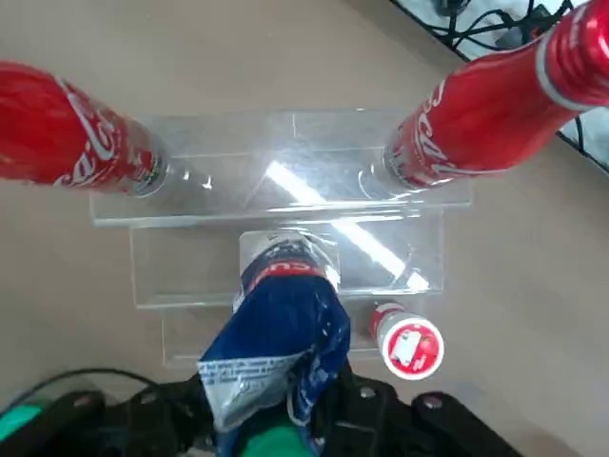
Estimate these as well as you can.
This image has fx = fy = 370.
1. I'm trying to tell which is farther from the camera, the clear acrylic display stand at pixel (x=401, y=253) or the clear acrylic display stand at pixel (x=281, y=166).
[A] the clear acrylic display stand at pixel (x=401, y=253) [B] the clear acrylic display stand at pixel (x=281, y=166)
A
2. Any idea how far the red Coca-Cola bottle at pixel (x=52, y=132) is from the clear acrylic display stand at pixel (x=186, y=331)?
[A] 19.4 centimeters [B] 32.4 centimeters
B
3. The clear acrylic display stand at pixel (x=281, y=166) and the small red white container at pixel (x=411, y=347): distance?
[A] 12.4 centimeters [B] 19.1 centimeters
B
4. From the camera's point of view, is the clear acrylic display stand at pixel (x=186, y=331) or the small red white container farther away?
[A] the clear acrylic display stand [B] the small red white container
A
